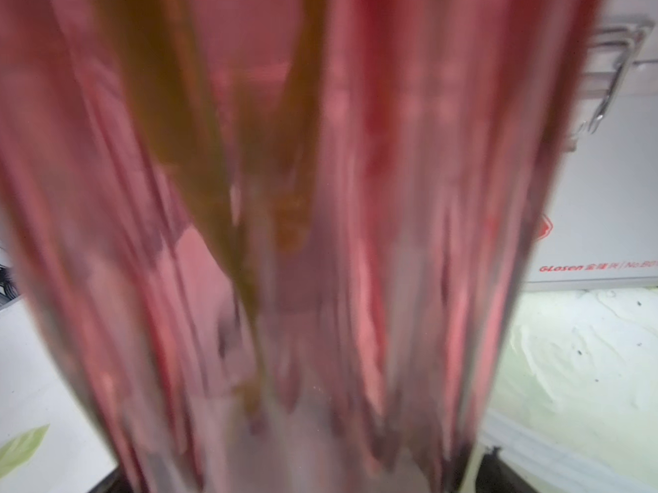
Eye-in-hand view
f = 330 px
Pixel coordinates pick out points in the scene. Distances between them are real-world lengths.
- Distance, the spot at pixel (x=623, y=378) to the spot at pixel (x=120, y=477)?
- Approx. 8.7 inches.
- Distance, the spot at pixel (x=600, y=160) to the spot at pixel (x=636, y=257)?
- Approx. 3.1 inches.
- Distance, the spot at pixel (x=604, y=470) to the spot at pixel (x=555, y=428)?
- Approx. 0.8 inches.
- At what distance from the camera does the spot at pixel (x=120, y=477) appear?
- Approx. 2.9 inches.
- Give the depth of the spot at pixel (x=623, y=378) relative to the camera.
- Approx. 6.7 inches.
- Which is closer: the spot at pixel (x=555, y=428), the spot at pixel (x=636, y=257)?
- The spot at pixel (x=555, y=428).
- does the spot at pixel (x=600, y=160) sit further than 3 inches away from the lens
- Yes.
